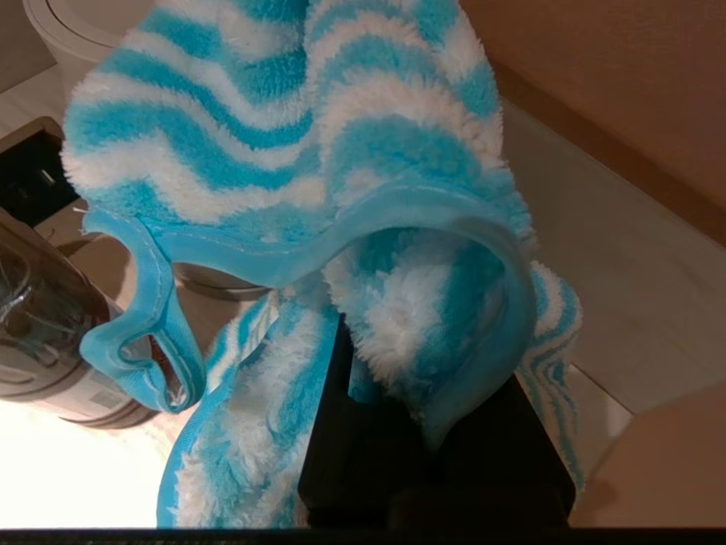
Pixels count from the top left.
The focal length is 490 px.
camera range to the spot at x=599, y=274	9.5 inches.
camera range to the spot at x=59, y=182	14.6 inches.
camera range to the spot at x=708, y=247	7.5 inches.
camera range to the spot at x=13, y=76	16.3 inches.
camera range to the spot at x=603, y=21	7.1 inches.
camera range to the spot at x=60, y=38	7.5 inches.
